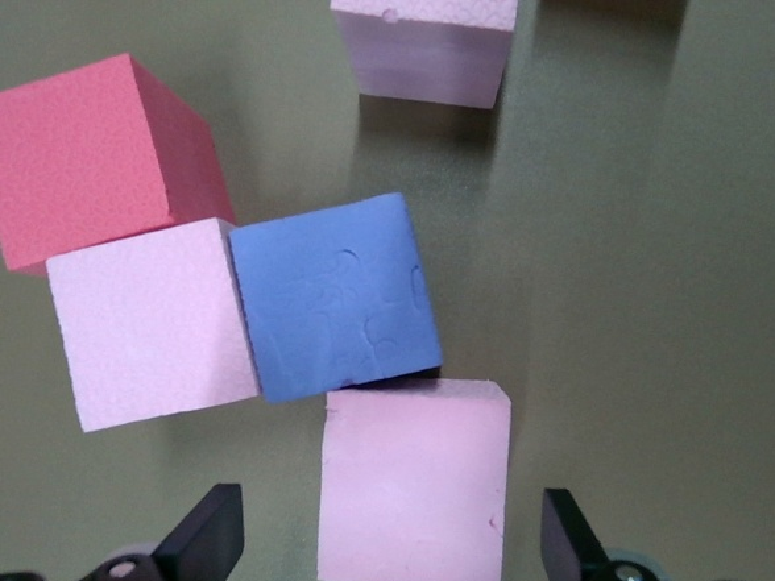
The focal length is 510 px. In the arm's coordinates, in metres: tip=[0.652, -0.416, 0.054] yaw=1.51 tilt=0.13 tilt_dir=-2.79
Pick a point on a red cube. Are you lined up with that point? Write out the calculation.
Red cube: at (99, 158)
Spot straight below the gripper: (394, 513)
Gap right in the image ≈ -0.096 m
Gap up in the image ≈ 0.119 m
Image right, in the arm's axes = (cos(yaw), sin(yaw)) = (cos(1.51), sin(1.51)) = (0.061, 0.998)
Image up, in the arm's axes = (-sin(yaw), cos(yaw)) = (-0.998, 0.061)
Move = gap right × image right + gap up × image up = -0.096 × (0.061, 0.998) + 0.119 × (-0.998, 0.061) = (-0.125, -0.089) m
Goal = tip + move = (0.652, -0.416) + (-0.125, -0.089) = (0.527, -0.505) m
Distance to move = √((-0.125)² + (-0.089)²) = 0.153 m
Lined up (within 0.02 m)? 0.153 ≥ 0.02, so no
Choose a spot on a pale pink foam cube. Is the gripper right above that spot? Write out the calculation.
Pale pink foam cube: at (415, 485)
Spot straight below the gripper: (394, 513)
Gap right in the image ≈ 0.007 m
Gap up in the image ≈ 0.008 m
Image right, in the arm's axes = (cos(yaw), sin(yaw)) = (cos(1.51), sin(1.51)) = (0.061, 0.998)
Image up, in the arm's axes = (-sin(yaw), cos(yaw)) = (-0.998, 0.061)
Move = gap right × image right + gap up × image up = 0.007 × (0.061, 0.998) + 0.008 × (-0.998, 0.061) = (-0.008, 0.007) m
Goal = tip + move = (0.652, -0.416) + (-0.008, 0.007) = (0.644, -0.409) m
Distance to move = √((-0.008)² + 0.007²) = 0.011 m
Lined up (within 0.02 m)? 0.011 < 0.02, so yes
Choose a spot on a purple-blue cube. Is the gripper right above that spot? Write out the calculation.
Purple-blue cube: at (336, 315)
Spot straight below the gripper: (394, 513)
Gap right in the image ≈ -0.017 m
Gap up in the image ≈ 0.064 m
Image right, in the arm's axes = (cos(yaw), sin(yaw)) = (cos(1.51), sin(1.51)) = (0.061, 0.998)
Image up, in the arm's axes = (-sin(yaw), cos(yaw)) = (-0.998, 0.061)
Move = gap right × image right + gap up × image up = -0.017 × (0.061, 0.998) + 0.064 × (-0.998, 0.061) = (-0.065, -0.013) m
Goal = tip + move = (0.652, -0.416) + (-0.065, -0.013) = (0.587, -0.429) m
Distance to move = √((-0.065)² + (-0.013)²) = 0.066 m
Lined up (within 0.02 m)? 0.066 ≥ 0.02, so no
